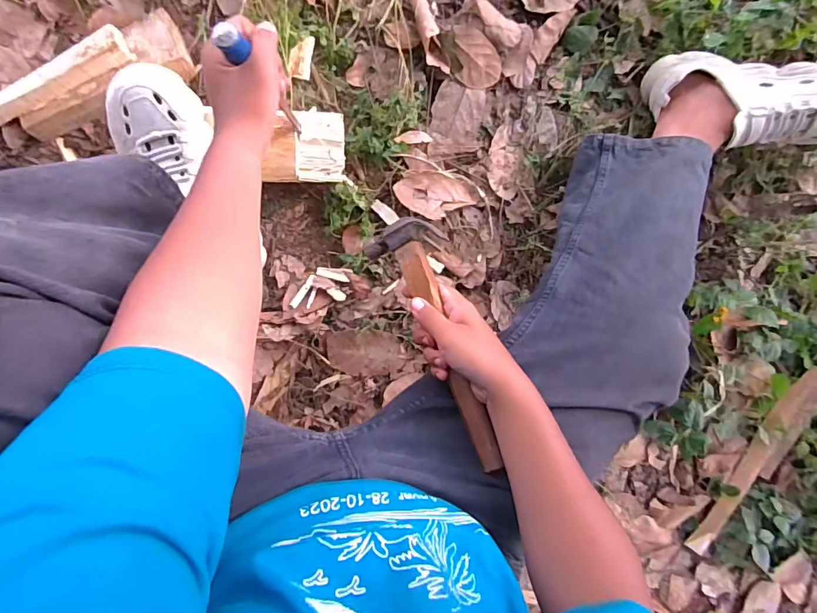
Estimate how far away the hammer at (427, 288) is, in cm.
49.7
